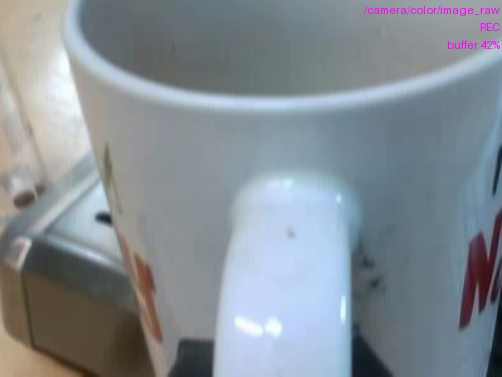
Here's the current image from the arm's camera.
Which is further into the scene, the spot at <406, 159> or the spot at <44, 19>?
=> the spot at <44, 19>
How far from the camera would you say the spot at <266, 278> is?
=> 95 mm
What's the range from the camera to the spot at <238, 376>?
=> 88 mm
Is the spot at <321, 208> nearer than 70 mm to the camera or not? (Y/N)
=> N
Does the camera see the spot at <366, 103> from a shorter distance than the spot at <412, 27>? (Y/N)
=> Y
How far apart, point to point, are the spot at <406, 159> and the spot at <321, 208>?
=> 19 mm
